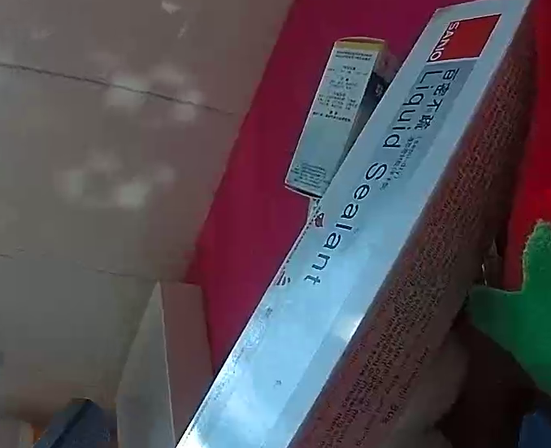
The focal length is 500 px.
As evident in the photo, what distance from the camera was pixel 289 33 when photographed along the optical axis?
377mm

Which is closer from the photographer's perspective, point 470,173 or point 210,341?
point 470,173

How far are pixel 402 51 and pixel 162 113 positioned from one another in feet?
0.83

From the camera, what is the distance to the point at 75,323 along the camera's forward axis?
1.764ft

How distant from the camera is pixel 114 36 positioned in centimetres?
37.3

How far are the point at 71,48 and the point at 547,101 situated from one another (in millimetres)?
371

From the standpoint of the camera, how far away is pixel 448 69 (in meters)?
0.14

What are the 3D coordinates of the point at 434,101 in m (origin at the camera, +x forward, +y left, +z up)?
(0.133, -0.044, 0.035)

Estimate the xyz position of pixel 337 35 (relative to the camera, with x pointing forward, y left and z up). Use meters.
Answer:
(0.294, -0.037, 0.117)

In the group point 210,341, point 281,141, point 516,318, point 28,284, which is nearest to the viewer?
point 516,318

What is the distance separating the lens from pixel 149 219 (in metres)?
0.48

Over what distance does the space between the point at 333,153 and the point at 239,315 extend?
19.8cm

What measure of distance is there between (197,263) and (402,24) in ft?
1.08

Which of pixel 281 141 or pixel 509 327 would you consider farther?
pixel 281 141

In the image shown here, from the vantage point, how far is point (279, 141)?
1.144 ft

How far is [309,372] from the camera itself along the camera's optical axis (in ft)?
0.37

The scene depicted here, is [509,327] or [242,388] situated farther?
[242,388]

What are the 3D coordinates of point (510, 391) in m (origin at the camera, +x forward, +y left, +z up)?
(0.129, -0.069, -0.048)

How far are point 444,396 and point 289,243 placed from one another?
18.2cm

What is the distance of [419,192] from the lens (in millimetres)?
117

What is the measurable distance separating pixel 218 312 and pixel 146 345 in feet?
0.61

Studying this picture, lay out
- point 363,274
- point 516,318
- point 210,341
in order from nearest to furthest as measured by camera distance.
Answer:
point 516,318, point 363,274, point 210,341

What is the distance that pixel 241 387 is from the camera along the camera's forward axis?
0.13 metres
